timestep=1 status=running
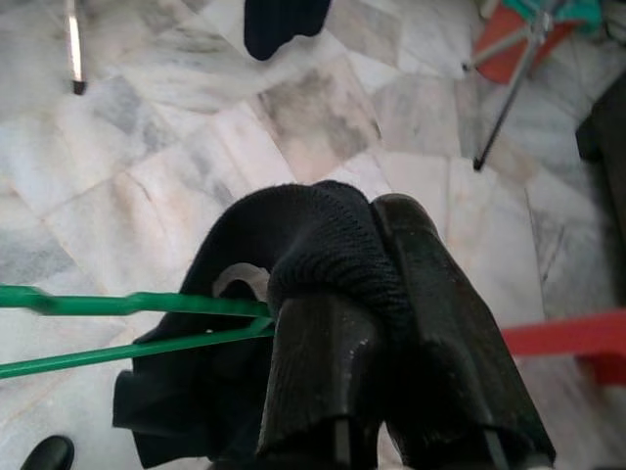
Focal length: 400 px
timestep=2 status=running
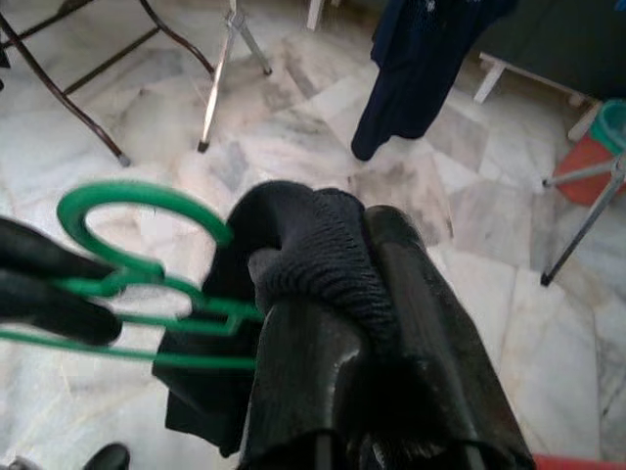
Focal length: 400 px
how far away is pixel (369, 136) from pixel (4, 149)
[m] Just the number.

1.007

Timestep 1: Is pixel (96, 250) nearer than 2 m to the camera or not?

yep

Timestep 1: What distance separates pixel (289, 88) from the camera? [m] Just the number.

1.117

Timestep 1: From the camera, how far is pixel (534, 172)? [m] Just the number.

1.158

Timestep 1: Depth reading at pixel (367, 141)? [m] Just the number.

1.086

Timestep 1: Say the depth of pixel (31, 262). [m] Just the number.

0.801

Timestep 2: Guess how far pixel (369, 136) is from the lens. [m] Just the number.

1.152

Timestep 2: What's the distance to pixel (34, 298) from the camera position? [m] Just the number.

0.174

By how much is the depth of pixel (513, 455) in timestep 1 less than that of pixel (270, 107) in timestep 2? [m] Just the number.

1.251

